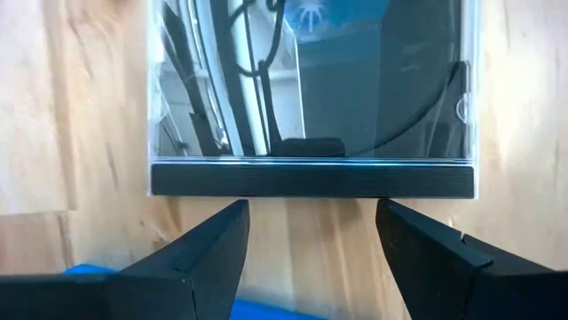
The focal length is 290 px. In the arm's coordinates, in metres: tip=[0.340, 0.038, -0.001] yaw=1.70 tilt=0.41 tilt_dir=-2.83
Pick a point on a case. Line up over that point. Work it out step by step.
Case: pixel (312, 92)
Where the gripper would land: (316, 207)
Error right in the image ≈ -0.001 m
Error up in the image ≈ 0.046 m
Image right, in the arm's axes = (cos(yaw), sin(yaw)) = (cos(1.70), sin(1.70)) = (-0.129, 0.992)
Image up, in the arm's axes = (-sin(yaw), cos(yaw)) = (-0.992, -0.129)
Move = error right * image right + error up * image up = -0.001 * (-0.129, 0.992) + 0.046 * (-0.992, -0.129) = (-0.046, -0.007) m
Target = tip + move = (0.340, 0.038) + (-0.046, -0.007) = (0.294, 0.031) m
Length of the move = sqrt((-0.046)^2 + (-0.007)^2) = 0.047 m
Lined up before the move (within 0.02 m)? 0.047 >= 0.02, so no
